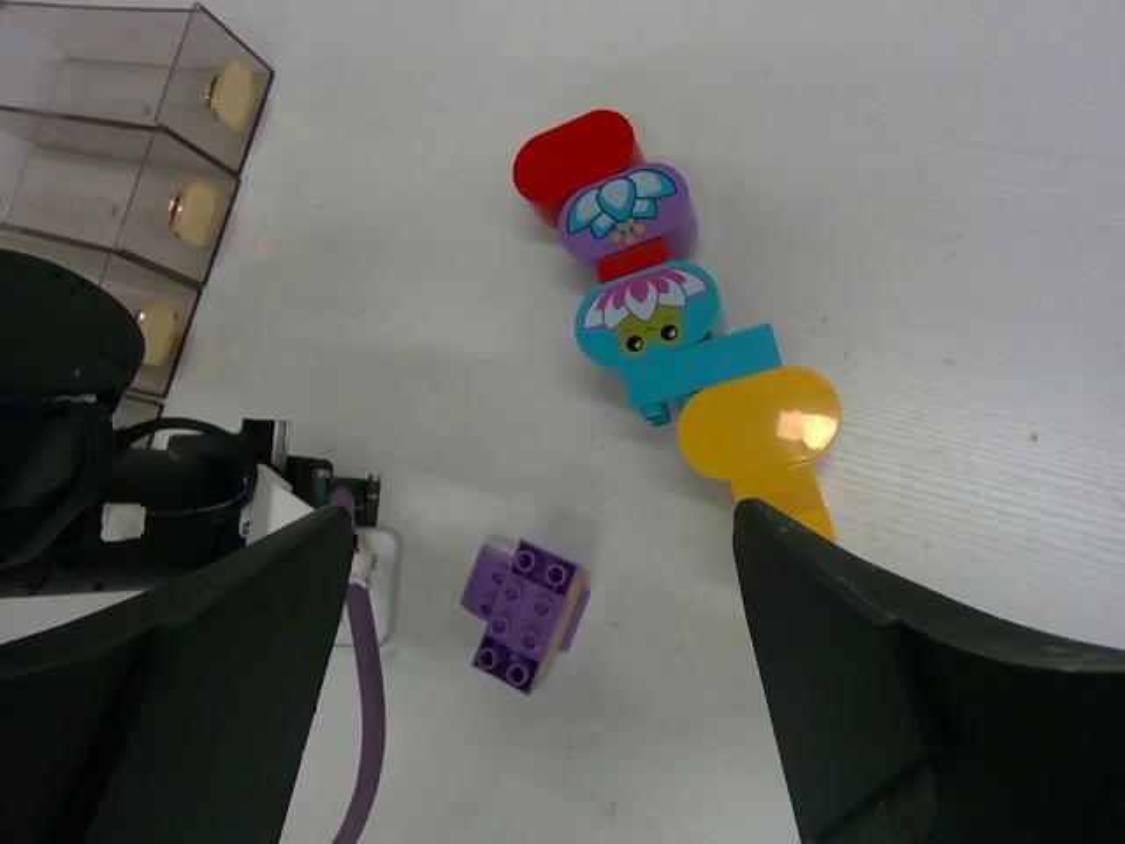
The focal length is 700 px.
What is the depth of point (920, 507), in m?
0.302
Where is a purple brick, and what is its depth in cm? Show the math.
Pixel: (522, 612)
Endpoints: (490, 674), (545, 551)
Apparent size = √((545 − 490)² + (674 − 551)²) = 135 px
Actual size ≈ 6.2 cm
Distance = focal length × actual size / apparent size = 700 × 6.2 / 135 = 32.1 cm
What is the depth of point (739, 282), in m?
0.345
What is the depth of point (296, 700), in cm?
11.8
